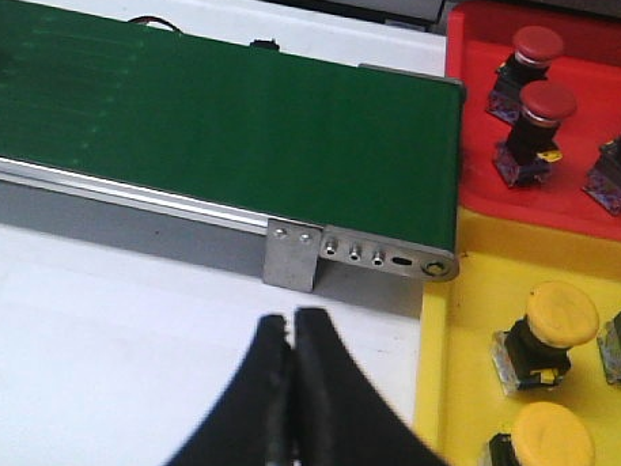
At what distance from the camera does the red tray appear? Approx. 61.2 centimeters.
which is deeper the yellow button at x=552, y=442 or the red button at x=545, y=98 The red button.
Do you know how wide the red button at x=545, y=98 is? Approx. 3.7 centimeters.
